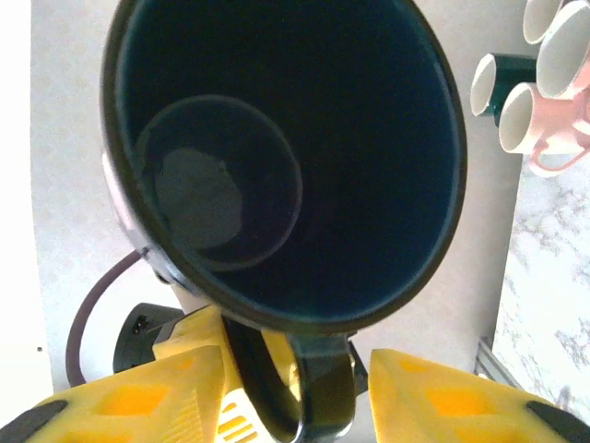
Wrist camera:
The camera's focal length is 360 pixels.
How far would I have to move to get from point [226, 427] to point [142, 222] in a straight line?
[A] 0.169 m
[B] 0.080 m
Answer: [B]
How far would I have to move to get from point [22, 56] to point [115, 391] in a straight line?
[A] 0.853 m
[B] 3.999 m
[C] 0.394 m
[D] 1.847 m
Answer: [A]
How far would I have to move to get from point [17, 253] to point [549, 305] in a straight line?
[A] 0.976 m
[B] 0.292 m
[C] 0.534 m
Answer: [A]
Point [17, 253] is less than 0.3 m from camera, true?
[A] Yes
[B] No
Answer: [B]
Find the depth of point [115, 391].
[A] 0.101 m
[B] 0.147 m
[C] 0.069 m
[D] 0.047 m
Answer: [C]
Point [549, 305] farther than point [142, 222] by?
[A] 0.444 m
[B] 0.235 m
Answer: [A]
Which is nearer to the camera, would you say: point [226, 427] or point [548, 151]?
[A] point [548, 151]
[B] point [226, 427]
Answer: [B]
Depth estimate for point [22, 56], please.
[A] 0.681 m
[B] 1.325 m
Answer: [A]
